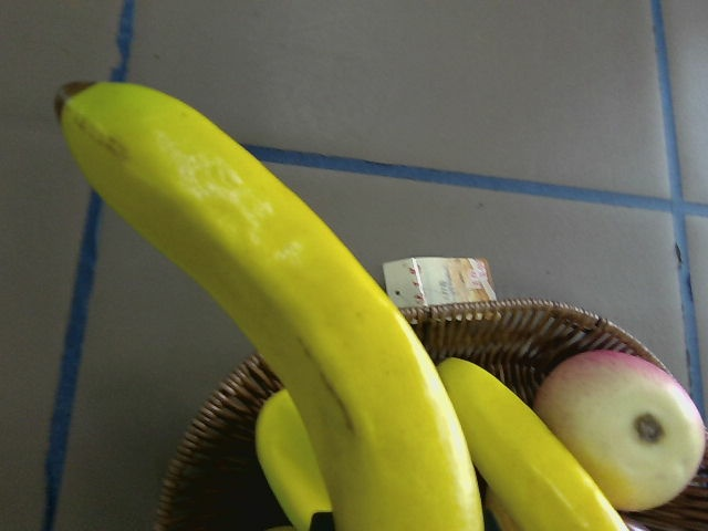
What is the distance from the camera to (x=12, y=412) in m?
0.274

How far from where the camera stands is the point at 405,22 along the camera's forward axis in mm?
371

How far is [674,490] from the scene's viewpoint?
9.63 inches

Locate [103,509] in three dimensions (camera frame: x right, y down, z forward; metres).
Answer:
(-0.134, 0.131, 0.272)

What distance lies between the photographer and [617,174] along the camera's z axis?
0.378 metres

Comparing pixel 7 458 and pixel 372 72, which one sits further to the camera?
pixel 372 72

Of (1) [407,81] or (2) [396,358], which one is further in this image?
(1) [407,81]

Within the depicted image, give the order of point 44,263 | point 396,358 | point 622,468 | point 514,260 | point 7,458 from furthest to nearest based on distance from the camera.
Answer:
1. point 514,260
2. point 44,263
3. point 7,458
4. point 622,468
5. point 396,358

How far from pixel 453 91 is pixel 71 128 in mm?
283

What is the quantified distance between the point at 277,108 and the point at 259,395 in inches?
7.31

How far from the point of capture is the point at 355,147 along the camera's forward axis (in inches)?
13.51

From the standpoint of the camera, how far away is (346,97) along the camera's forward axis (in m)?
0.350

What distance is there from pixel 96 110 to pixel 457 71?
0.290 meters

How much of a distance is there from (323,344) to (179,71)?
275 mm

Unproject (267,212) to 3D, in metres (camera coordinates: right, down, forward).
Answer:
(-0.022, -0.013, 0.130)

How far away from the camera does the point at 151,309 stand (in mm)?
298

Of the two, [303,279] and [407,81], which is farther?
[407,81]

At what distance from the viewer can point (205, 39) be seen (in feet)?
1.112

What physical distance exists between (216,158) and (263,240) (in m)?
0.027

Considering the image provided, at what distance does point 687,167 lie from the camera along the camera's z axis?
39.1cm

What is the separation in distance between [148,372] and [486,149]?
10.35 inches

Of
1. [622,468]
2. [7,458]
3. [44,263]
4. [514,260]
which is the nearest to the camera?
[622,468]

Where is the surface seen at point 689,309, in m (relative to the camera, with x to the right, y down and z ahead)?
(0.240, 0.033, 0.366)
